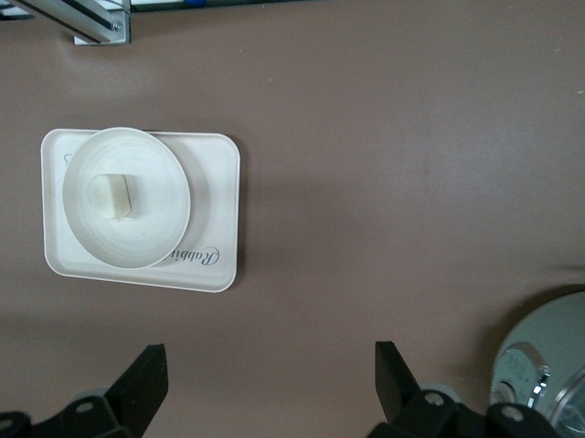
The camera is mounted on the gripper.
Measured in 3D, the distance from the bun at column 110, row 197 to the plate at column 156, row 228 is 0.078m.
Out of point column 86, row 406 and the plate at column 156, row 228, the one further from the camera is the plate at column 156, row 228.
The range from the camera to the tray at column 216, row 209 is 0.493m.
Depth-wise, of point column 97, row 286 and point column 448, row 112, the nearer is point column 448, row 112.
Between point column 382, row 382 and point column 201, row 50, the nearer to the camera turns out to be point column 382, row 382.
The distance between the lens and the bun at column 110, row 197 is 0.501m.
